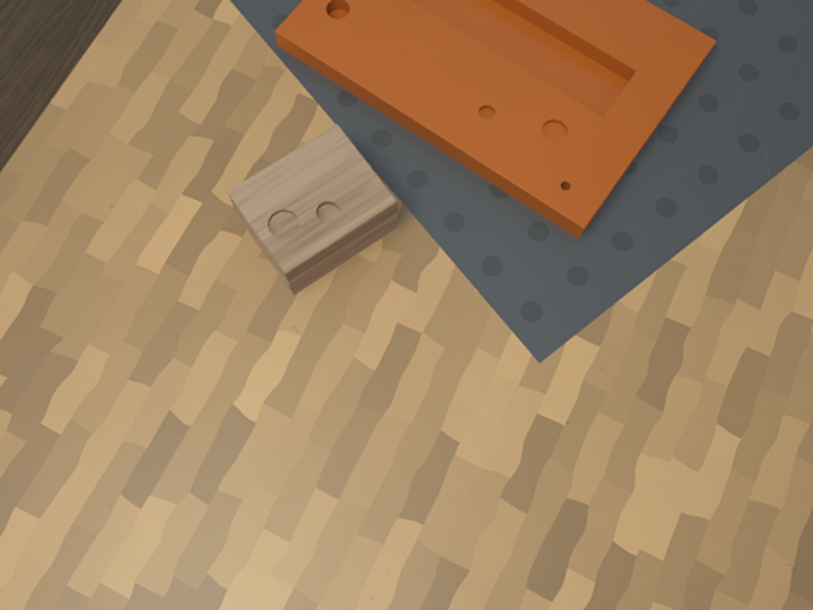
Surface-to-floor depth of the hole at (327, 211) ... 0.004 metres
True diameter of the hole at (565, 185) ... 0.005 metres
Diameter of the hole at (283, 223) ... 0.016 metres
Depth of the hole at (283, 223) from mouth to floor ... 0.003 metres
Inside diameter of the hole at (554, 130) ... 0.014 metres
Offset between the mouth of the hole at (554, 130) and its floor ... 0.003 metres
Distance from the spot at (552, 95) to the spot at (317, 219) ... 0.151 metres
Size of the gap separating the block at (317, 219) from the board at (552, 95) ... 0.034 metres
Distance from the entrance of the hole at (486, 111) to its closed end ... 0.004 metres
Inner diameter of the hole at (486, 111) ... 0.009 metres
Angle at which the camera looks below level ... 72 degrees
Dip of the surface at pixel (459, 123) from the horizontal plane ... 0 degrees
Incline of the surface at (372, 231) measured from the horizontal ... 90 degrees
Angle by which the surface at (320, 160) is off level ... 0 degrees
